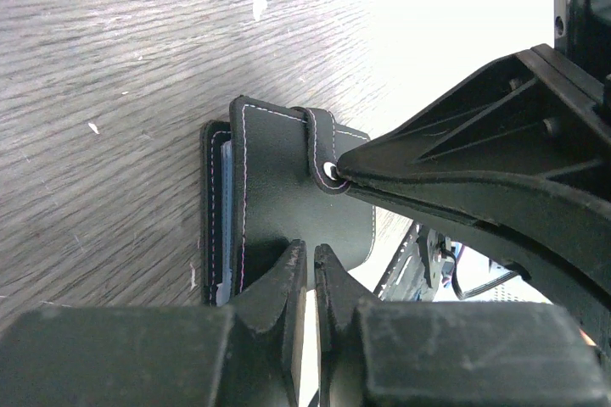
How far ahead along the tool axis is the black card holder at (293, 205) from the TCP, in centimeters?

about 1.1 centimeters

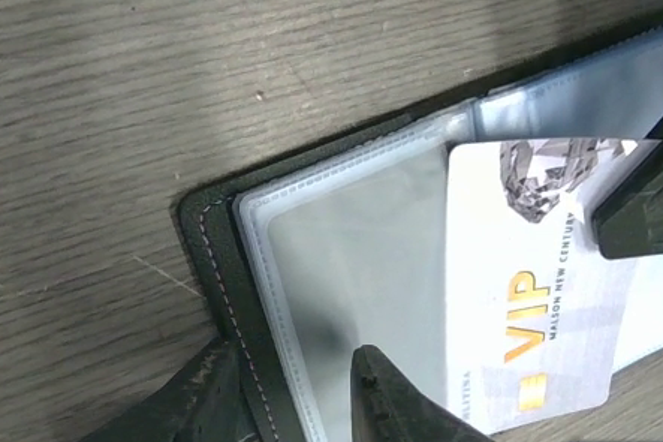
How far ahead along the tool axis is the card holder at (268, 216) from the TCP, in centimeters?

about 1.6 centimeters

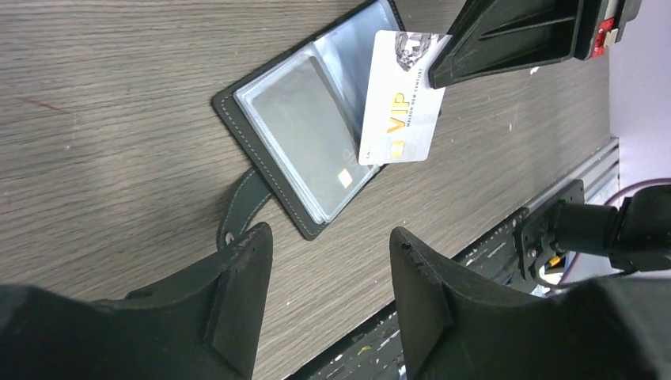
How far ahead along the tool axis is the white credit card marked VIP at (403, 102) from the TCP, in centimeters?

about 10.1 centimeters

